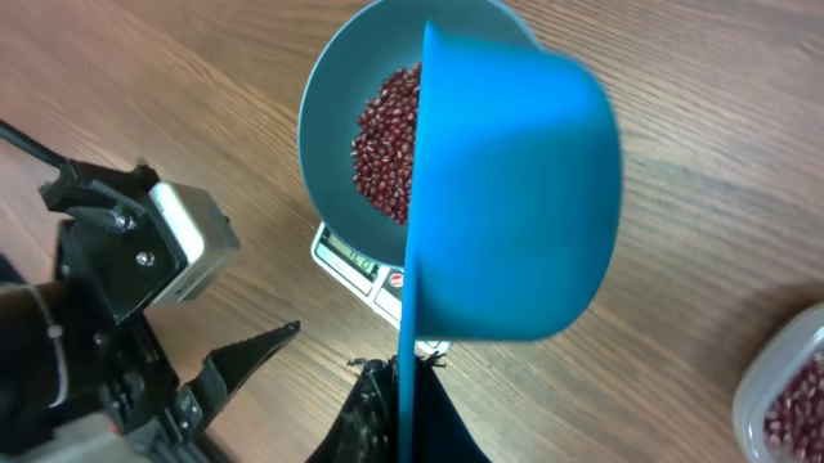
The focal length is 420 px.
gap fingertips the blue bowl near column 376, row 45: 251 mm
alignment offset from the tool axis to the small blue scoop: Right by 26 mm; up by 35 mm
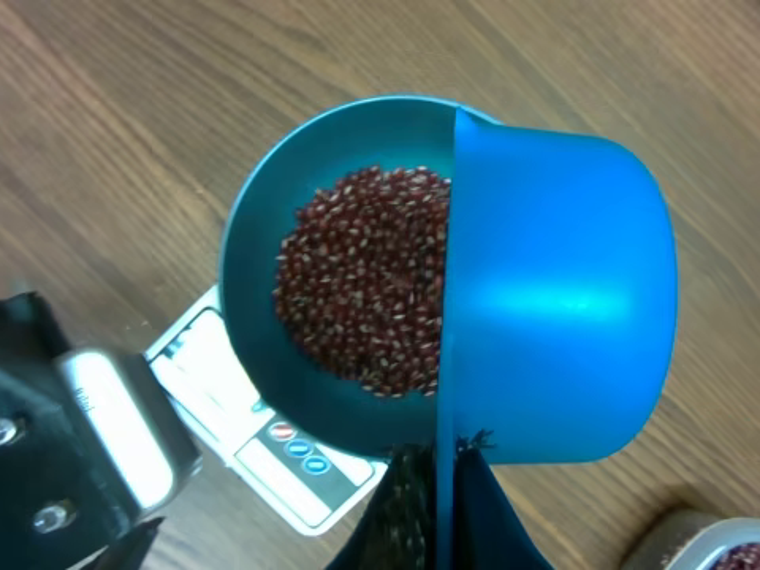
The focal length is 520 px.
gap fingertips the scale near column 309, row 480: 246 mm
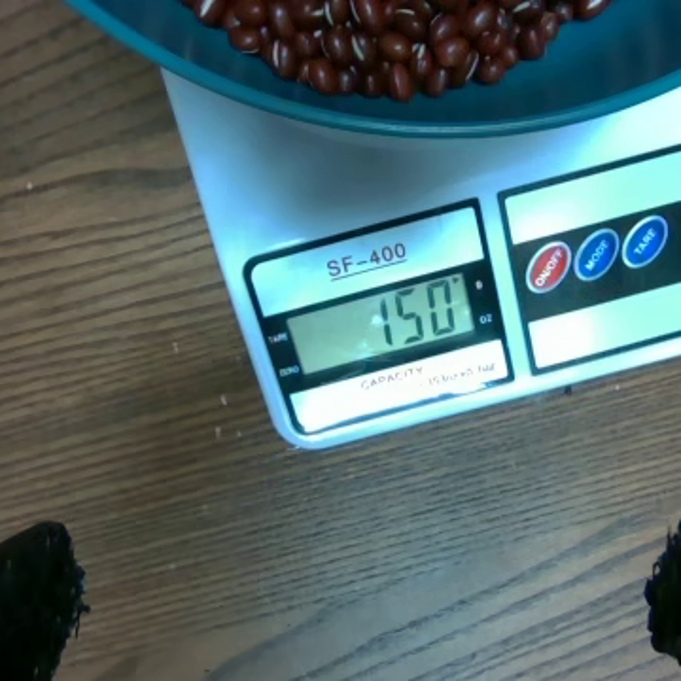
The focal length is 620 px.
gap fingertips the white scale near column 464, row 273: 100 mm
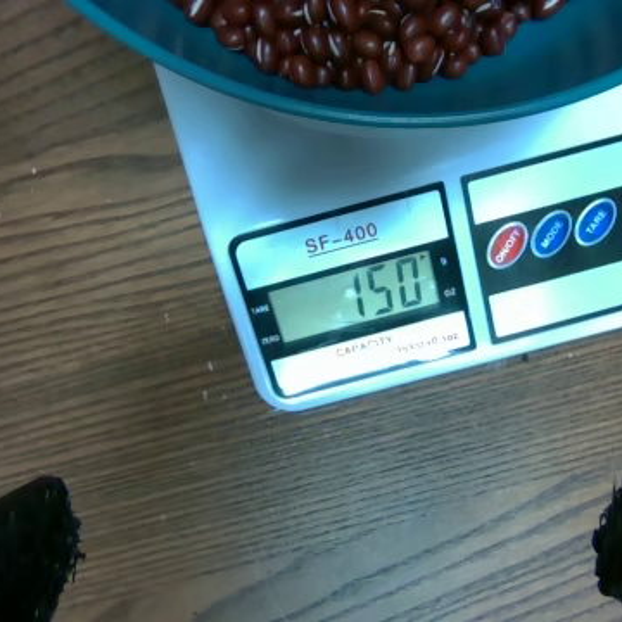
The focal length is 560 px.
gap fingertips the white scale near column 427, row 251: 100 mm
